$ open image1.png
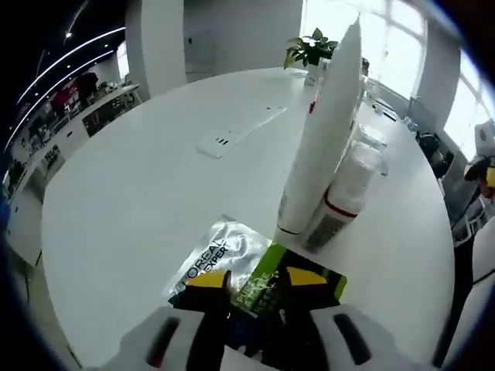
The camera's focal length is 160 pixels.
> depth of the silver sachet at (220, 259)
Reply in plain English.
The silver sachet at (220, 259) is at a depth of 15.5 centimeters.
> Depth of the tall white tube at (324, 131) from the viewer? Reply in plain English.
The tall white tube at (324, 131) is at a depth of 6.4 centimeters.
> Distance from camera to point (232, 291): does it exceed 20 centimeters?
No.
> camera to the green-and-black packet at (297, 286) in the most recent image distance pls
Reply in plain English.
In camera coordinates, the green-and-black packet at (297, 286) in the most recent image has a depth of 8.5 centimeters.
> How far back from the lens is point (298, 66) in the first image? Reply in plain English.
Point (298, 66) in the first image is at a depth of 157.1 centimeters.
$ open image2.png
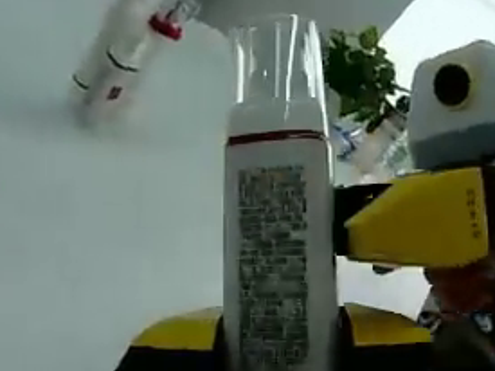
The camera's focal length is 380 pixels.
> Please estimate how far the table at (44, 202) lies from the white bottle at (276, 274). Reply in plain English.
The direct distance between the table at (44, 202) and the white bottle at (276, 274) works out to 23.5 centimeters.
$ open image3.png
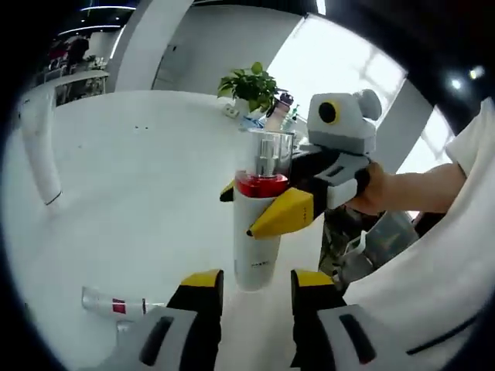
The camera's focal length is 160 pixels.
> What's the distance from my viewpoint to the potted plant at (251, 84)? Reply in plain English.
Looking through the camera, the potted plant at (251, 84) is about 72.4 centimeters away.
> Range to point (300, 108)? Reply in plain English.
Point (300, 108) sits 194.7 centimeters from the camera.
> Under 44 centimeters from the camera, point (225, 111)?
No.
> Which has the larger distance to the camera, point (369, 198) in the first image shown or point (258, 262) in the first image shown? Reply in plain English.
Checking point (369, 198) in the first image shown against point (258, 262) in the first image shown, the farther from the camera turns out to be point (369, 198) in the first image shown.
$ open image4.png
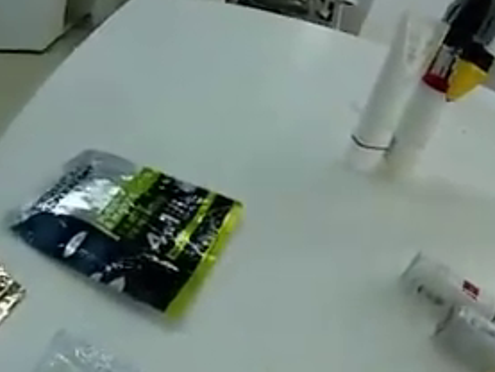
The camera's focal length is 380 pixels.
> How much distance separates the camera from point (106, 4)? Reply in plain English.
Point (106, 4) sits 333.8 centimeters from the camera.
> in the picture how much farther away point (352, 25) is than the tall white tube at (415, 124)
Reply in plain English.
From the camera, point (352, 25) is more distant than the tall white tube at (415, 124) by 230.8 centimeters.
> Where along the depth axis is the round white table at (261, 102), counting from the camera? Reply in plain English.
The z-distance from the camera to the round white table at (261, 102) is 48.6 centimeters.
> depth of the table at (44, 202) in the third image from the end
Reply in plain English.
The z-distance from the camera to the table at (44, 202) in the third image from the end is 26.4 centimeters.
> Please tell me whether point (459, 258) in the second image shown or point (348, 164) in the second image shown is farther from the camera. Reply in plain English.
Of the pair point (459, 258) in the second image shown and point (348, 164) in the second image shown, the one farther out is point (348, 164) in the second image shown.
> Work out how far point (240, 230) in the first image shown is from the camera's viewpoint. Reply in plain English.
Along the camera's viewing axis, point (240, 230) in the first image shown is 17.8 centimeters out.
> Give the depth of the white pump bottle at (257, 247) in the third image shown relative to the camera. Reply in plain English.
Seen from the camera, the white pump bottle at (257, 247) in the third image shown lies at a depth of 13.0 centimeters.
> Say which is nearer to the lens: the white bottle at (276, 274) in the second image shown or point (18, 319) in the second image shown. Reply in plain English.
From the camera's viewpoint, the closer of the white bottle at (276, 274) in the second image shown and point (18, 319) in the second image shown is the white bottle at (276, 274) in the second image shown.
